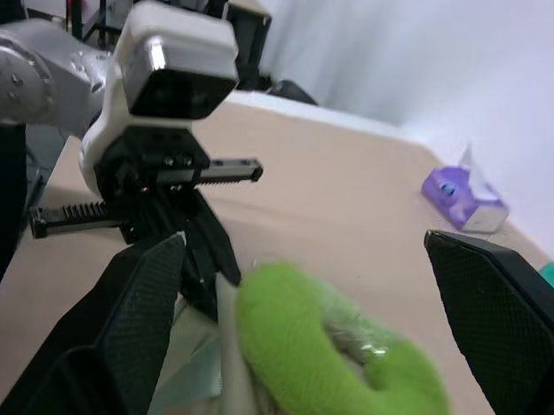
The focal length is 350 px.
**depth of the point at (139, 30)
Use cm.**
13.3

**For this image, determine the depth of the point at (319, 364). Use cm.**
10.4

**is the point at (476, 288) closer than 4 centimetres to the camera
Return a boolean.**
false

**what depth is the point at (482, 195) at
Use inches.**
21.9

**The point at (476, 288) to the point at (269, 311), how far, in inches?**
2.3

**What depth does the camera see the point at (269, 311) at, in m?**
0.110

